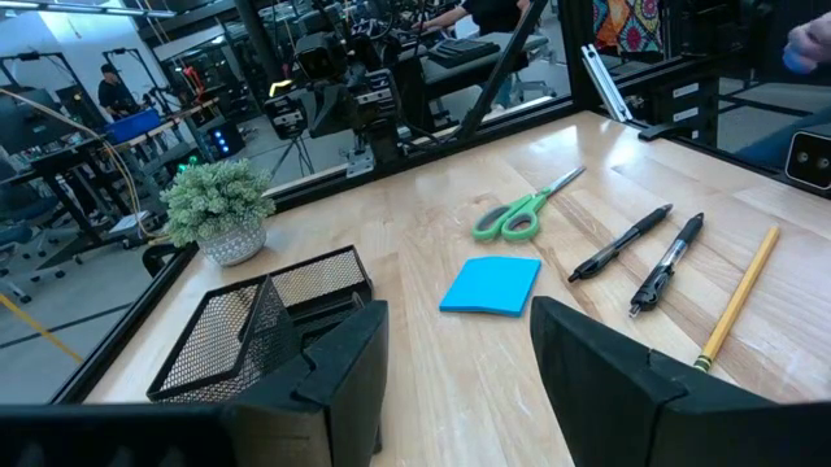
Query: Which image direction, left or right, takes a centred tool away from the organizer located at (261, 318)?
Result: right
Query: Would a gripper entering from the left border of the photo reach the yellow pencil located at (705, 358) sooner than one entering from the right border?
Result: no
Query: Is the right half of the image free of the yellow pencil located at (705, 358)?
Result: no
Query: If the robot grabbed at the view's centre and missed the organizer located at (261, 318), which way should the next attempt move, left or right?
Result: left
